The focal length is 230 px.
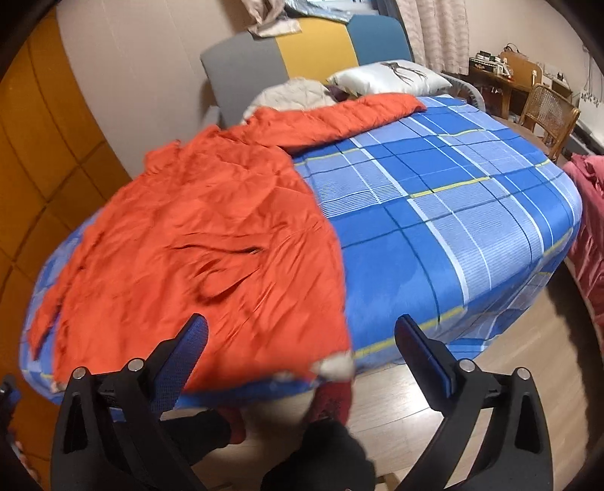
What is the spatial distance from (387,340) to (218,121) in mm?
1005

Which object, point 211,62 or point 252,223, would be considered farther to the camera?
point 211,62

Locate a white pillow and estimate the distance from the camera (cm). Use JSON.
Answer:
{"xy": [389, 76], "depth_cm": 70.2}

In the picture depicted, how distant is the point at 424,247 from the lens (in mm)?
227

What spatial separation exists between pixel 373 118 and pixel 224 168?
1.062 feet

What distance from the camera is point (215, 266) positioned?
21.8 cm

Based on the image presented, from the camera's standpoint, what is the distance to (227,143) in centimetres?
42.8

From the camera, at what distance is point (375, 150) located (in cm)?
37.0

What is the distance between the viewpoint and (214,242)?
0.243 metres

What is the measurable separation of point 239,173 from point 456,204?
31.0cm

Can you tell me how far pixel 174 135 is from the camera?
4.247 feet

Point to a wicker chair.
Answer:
(547, 113)

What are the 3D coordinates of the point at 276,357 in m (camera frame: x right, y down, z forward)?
(-0.018, 0.076, 0.156)

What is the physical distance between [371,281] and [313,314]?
0.076 meters

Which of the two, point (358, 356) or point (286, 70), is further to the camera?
point (286, 70)

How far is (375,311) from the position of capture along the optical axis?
0.663 feet

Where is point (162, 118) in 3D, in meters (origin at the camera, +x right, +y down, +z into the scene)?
(-0.949, -0.910, 1.176)

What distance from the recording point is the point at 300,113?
43.8cm

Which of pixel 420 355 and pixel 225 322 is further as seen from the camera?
pixel 225 322

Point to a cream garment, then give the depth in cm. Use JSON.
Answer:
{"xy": [295, 94], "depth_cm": 85.0}
